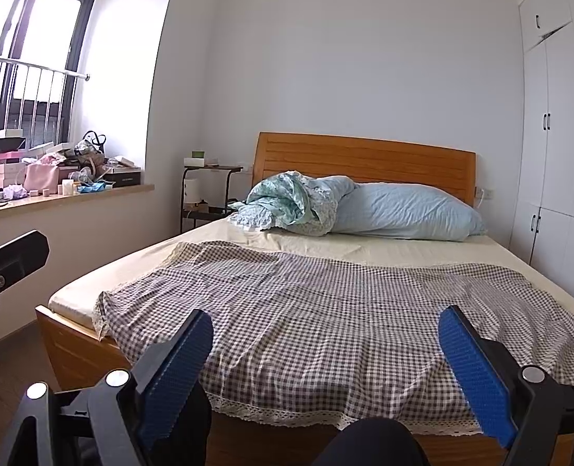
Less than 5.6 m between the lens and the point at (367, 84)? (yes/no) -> yes
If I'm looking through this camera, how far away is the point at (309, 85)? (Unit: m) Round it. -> roughly 2.4 m
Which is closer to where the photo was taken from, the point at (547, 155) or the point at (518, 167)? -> the point at (547, 155)
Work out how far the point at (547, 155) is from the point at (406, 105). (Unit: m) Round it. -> roughly 1.2 m
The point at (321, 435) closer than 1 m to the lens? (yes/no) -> yes
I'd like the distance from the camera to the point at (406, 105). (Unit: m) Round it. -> roughly 2.3 m
